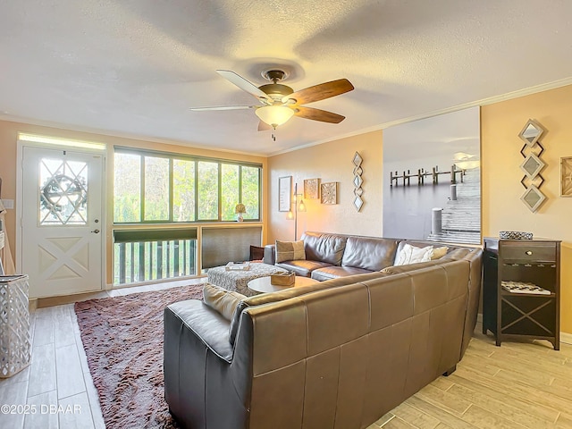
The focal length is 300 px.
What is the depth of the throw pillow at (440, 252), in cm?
306.5
